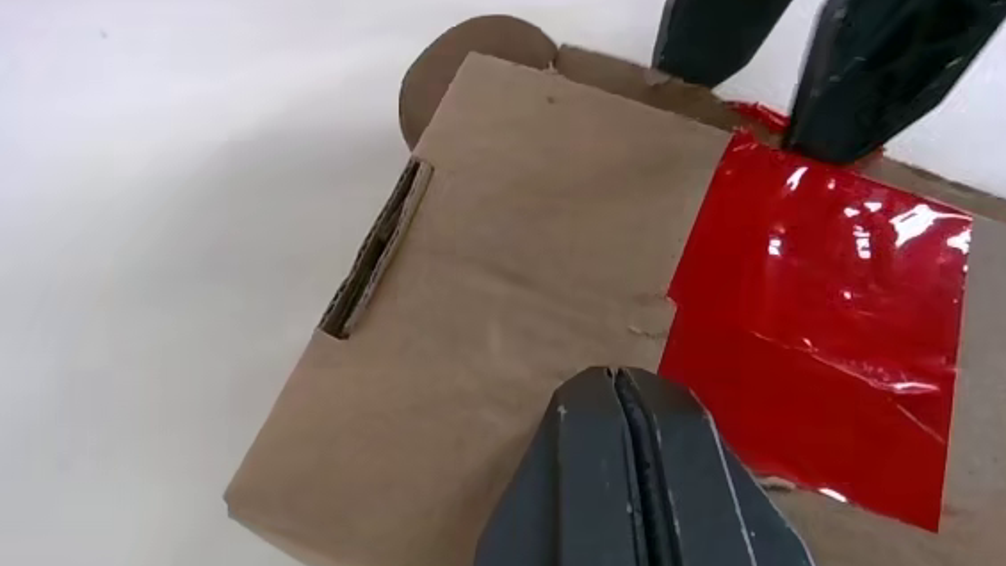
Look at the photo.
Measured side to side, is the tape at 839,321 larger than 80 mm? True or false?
False.
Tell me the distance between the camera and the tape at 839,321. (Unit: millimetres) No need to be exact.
109 mm.
